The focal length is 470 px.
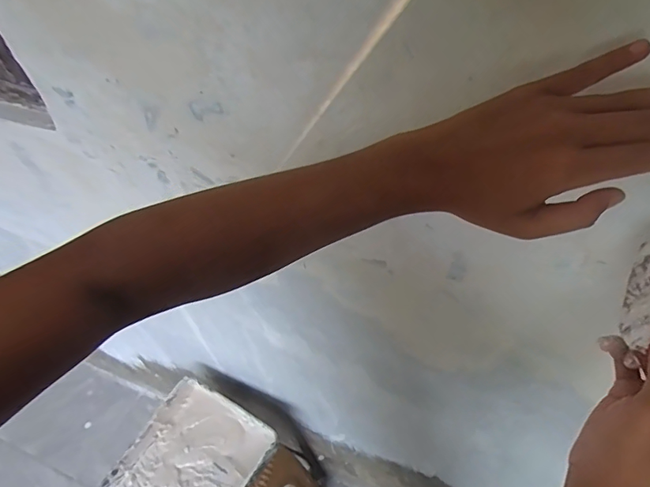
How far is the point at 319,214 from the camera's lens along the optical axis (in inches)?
12.26

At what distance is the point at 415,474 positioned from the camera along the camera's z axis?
3.392 ft

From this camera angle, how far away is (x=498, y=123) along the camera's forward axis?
0.270 m

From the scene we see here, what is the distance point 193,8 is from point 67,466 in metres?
1.500

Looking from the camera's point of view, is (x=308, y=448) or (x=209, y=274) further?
(x=308, y=448)

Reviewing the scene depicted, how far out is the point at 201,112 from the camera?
0.507 m

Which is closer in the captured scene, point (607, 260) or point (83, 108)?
point (607, 260)

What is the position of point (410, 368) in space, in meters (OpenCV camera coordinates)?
(0.129, 0.188, 0.696)

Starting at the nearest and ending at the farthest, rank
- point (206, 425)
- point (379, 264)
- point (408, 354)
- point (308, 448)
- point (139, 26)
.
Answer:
point (139, 26)
point (379, 264)
point (408, 354)
point (206, 425)
point (308, 448)

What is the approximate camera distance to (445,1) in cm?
31.6

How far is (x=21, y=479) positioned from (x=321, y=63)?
156.1 cm

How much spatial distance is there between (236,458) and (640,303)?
93.2 centimetres

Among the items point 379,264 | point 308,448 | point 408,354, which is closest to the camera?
point 379,264

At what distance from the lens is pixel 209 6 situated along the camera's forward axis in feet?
1.303

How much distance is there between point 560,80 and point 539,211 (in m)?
0.080

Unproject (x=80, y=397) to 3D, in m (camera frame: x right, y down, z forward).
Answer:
(-0.786, 0.500, 1.605)

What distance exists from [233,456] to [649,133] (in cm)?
102.0

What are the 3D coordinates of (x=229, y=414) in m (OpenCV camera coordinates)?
(-0.209, 0.381, 1.070)

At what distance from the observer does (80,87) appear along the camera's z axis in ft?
1.839

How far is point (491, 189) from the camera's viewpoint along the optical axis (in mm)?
272

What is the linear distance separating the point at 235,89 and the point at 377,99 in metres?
0.149

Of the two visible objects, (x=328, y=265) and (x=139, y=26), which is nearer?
(x=139, y=26)

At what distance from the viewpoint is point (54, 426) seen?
1.535m
